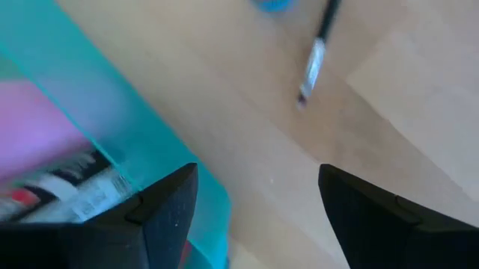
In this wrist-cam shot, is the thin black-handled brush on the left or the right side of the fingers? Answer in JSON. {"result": "right"}
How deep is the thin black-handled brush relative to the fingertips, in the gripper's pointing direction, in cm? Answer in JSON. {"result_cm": 4.9}
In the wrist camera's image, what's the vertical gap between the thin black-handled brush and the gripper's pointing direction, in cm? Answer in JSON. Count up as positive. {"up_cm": 4.5}
